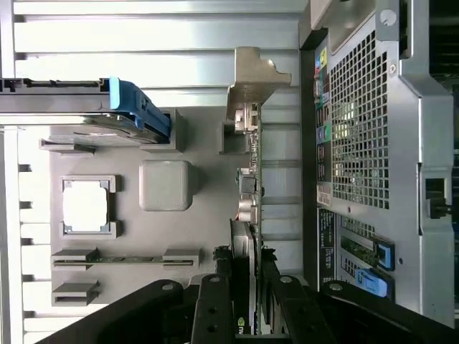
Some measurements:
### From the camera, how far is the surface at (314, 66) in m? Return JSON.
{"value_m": 0.281}

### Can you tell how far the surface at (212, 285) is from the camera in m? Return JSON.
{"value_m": 0.103}

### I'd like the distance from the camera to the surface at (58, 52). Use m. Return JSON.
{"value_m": 0.300}

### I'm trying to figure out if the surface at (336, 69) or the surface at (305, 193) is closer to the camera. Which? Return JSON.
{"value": "surface at (336, 69)"}

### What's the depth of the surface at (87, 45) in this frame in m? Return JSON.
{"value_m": 0.299}

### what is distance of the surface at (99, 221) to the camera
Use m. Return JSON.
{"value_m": 0.279}

